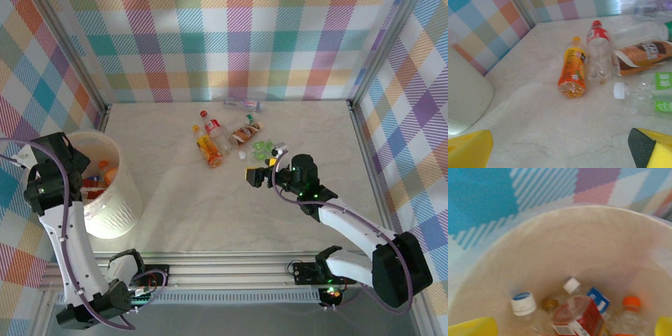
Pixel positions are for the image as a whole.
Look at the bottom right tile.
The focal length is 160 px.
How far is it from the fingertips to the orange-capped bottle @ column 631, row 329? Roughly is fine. 19 cm
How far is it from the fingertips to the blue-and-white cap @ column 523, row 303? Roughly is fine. 13 cm
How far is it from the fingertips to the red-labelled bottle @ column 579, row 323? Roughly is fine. 14 cm
